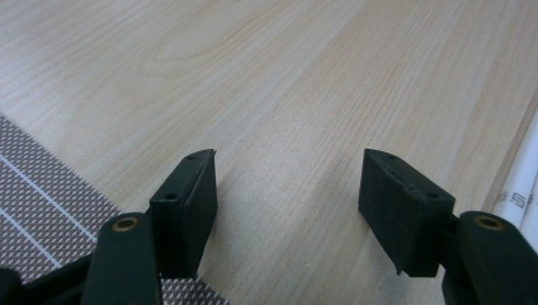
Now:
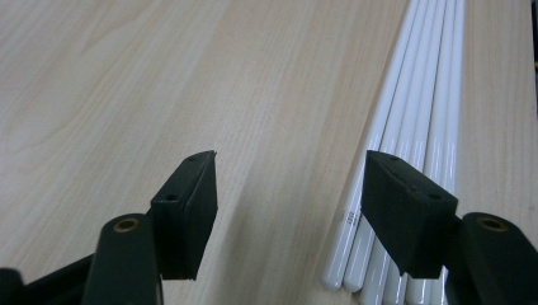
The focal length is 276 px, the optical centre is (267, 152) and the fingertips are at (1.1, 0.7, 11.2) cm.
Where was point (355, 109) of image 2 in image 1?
[510, 104]
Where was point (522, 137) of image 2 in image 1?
out of view
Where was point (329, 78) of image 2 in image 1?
[477, 70]
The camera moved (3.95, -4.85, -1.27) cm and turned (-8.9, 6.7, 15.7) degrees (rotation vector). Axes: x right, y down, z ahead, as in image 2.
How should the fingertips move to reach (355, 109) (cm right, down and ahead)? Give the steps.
Same point in image 1: (510, 104)
Lens distortion: small
Corrected for the turn = (510, 104) rotated by (8.9, -6.7, -15.7) degrees = (443, 6)
Shift in y = 6 - 109 = -103 px
Pixels from centre = 6 - 152 = -146 px
Depth = (focal length · move down - pixels from centre · move ahead) / shift = (276 · (-4.85) - (-146) · (-1.27)) / (-103) = (-1338.6 - 185.42) / (-103) = -1524.02 / (-103) = 14.8 cm
Right of the camera = (x - centre x) · depth / focal length = (355 - 267) · 14.8 / 276 = 4.7 cm
Down from the camera = (y - centre y) · depth / focal length = (109 - 152) · 14.8 / 276 = -2.3 cm
From the fingertips = (right, down, depth) - fingertips = (4.7, -2.3, 14.8) - (1.1, 0.7, 11.2) = (3.6, -3.0, 3.6) cm
Between the fingers? no
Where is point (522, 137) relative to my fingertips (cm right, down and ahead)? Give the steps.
Same point in image 1: out of view, so can't triangulate
Estimated depth ≈ 14.5 cm
Right of the camera = (x - centre x) · depth / focal length = (522 - 267) · 14.5 / 276 = 13.4 cm
Down from the camera = (y - centre y) · depth / focal length = (137 - 152) · 14.5 / 276 = -0.8 cm
From the fingertips = (right, down, depth) - fingertips = (13.4, -0.8, 14.5) - (1.1, 0.7, 11.2) = (12.3, -1.5, 3.3) cm
Between the fingers? no
